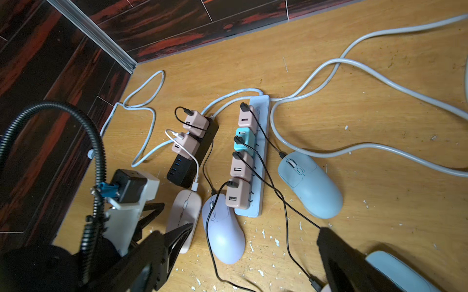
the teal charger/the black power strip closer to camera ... The teal charger
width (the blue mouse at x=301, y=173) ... 5.3 centimetres
